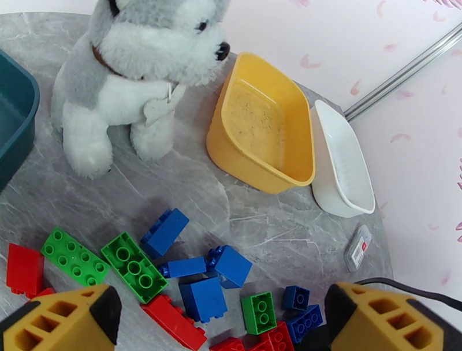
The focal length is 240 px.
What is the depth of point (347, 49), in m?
0.49
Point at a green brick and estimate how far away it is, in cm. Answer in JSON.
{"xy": [124, 255], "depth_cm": 20.3}
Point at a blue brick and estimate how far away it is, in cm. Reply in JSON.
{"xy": [162, 234], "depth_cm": 21.7}
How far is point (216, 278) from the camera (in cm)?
22.6
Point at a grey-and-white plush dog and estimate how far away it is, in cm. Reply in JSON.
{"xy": [143, 50], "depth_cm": 12.6}
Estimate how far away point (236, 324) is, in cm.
24.6
